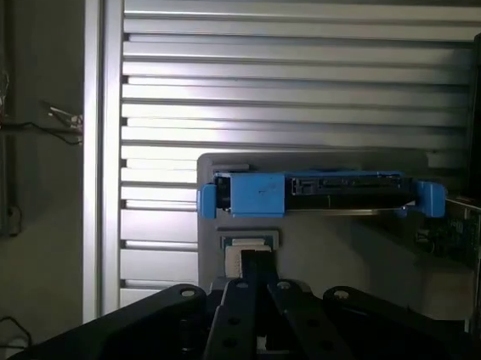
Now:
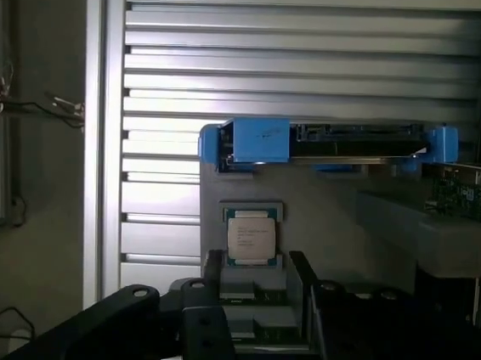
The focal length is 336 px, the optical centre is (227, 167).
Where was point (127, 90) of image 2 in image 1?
[125, 119]
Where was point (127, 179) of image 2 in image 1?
[125, 206]
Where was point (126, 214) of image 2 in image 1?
[124, 240]
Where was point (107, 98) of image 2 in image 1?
[105, 129]
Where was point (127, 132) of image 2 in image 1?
[125, 160]
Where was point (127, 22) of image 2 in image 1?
[125, 53]
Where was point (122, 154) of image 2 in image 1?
[121, 182]
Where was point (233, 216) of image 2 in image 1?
[230, 244]
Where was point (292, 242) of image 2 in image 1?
[288, 269]
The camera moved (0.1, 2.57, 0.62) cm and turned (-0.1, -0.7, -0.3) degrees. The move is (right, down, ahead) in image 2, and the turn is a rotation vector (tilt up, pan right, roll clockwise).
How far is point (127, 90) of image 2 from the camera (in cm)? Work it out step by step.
Same point in image 1: (125, 119)
Lens distortion: small
Corrected for the turn = (125, 119) rotated by (0.1, 0.7, 0.3) degrees = (130, 118)
Parallax in y = 118 - 90 = 28 px
Pixels from centre = 118 - 167 = -49 px
Depth = (focal length * move down - pixels from centre * move ahead) / parallax = (336 * 2.57 - (-49) * 0.62) / 28 = (863.52 - (-30.38)) / 28 = 893.9 / 28 = 31.9 cm
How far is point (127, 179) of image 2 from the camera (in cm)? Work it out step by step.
Same point in image 1: (125, 206)
Lens distortion: small
Corrected for the turn = (125, 206) rotated by (0.1, 0.7, 0.3) degrees = (129, 205)
Parallax in y = 205 - 179 = 26 px
Pixels from centre = 205 - 167 = 38 px
Depth = (focal length * move down - pixels from centre * move ahead) / parallax = (336 * 2.57 - 38 * 0.62) / 26 = (863.52 - 23.56) / 26 = 839.96 / 26 = 32.3 cm
